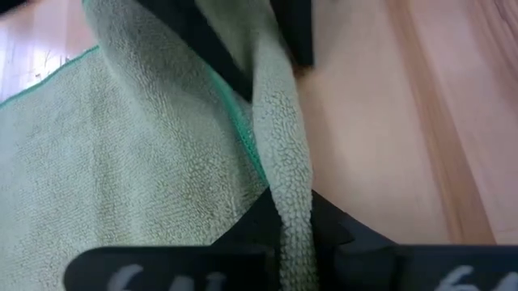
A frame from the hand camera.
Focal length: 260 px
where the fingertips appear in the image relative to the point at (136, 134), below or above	below
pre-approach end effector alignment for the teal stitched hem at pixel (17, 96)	left: 19.0 cm, then up: 2.6 cm
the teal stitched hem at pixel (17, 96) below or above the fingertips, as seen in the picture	above
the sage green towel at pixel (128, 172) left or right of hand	left
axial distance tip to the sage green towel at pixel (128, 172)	3.0 cm
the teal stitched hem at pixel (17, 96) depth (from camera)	19.1 cm
